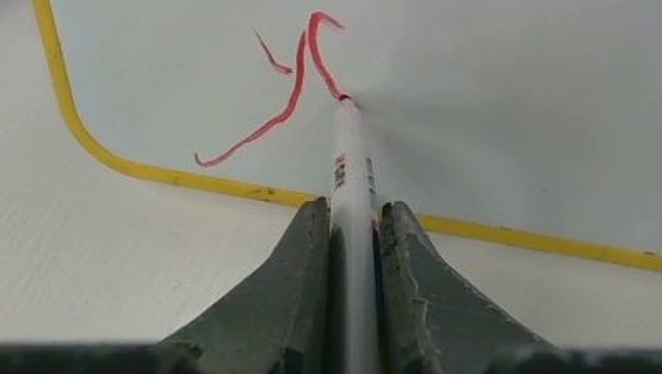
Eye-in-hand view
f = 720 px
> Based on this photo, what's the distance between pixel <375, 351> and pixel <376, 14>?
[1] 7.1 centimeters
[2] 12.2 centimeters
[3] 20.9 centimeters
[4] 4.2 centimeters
2
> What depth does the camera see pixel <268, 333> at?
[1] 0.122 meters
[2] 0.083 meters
2
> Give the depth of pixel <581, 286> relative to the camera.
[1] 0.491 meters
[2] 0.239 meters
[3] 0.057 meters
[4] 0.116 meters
2
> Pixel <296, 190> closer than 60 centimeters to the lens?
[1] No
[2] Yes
2
